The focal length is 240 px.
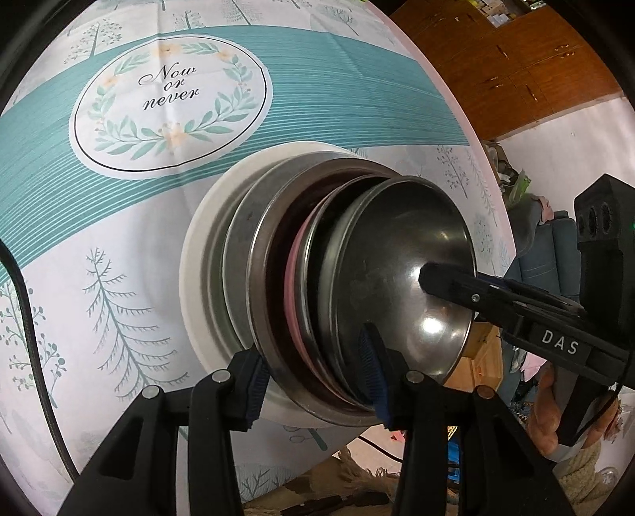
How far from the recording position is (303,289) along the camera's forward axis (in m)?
0.095

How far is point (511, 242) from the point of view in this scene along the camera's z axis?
1.343 feet

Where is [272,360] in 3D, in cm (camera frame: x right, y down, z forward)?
(-1.8, 3.8, 9.6)

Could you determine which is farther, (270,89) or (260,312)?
(270,89)

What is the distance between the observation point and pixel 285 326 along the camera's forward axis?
0.099 meters

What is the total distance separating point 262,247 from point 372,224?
5.8cm

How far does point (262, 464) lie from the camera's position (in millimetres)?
145

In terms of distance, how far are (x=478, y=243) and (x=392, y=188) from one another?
298 millimetres

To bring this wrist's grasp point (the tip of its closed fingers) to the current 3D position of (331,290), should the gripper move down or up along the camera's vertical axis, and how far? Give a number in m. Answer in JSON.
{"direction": "up", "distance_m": 0.027}

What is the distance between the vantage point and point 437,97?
35.1cm

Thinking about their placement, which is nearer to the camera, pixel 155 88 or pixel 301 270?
pixel 301 270

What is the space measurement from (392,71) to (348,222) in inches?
15.03

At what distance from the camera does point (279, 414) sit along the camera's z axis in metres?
0.142

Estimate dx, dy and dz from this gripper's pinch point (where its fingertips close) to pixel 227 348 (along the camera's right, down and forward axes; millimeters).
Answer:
(-54, 14, 6)

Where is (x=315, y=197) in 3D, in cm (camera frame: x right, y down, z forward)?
(0.0, -3.5, 11.7)

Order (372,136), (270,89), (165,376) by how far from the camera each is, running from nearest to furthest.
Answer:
(165,376), (270,89), (372,136)

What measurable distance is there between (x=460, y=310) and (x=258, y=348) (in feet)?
0.417

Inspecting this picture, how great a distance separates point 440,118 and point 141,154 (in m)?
0.442

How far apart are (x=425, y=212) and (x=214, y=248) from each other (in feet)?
0.415

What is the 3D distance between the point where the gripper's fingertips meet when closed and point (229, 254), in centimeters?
6.4

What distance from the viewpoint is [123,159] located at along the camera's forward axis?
12.5 centimetres

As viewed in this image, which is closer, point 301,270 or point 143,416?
point 143,416

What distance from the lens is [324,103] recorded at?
21.4 centimetres

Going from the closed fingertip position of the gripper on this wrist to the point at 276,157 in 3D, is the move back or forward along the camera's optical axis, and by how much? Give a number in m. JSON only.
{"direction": "forward", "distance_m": 0.030}

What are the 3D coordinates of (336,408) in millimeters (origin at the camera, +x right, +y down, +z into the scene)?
(10, 68, 106)

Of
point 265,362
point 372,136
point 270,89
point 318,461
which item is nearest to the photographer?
point 265,362

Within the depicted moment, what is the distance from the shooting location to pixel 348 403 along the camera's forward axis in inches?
4.18
